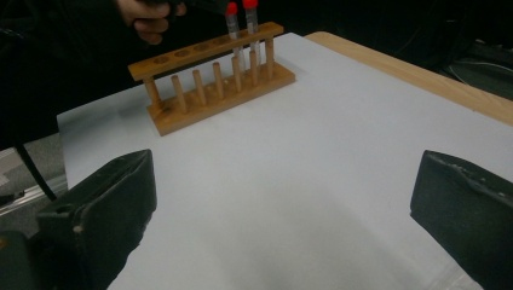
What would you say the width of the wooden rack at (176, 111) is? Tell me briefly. I'd estimate 4.0in.
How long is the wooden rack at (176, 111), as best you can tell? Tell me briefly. It's 7.9in long.
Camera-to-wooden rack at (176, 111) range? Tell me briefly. About 15.4in from the camera.
